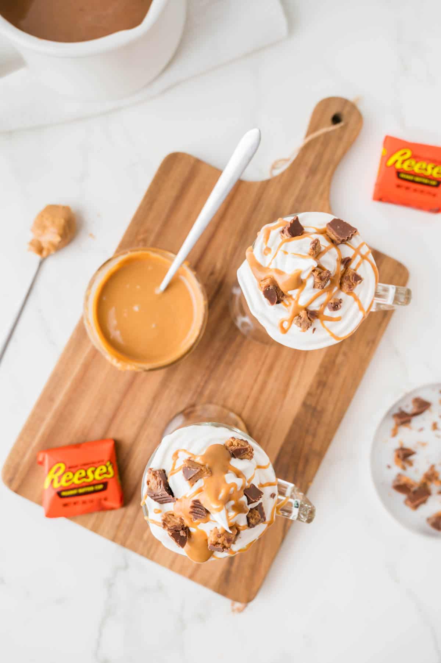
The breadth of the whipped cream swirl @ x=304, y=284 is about 3 in.
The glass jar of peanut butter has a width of 3 in.
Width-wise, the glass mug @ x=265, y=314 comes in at 4 in.
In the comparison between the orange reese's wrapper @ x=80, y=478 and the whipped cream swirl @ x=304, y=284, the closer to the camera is the whipped cream swirl.
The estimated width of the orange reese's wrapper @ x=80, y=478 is 2 in.
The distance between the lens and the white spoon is 18 in.
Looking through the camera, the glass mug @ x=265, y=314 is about 18 in away.
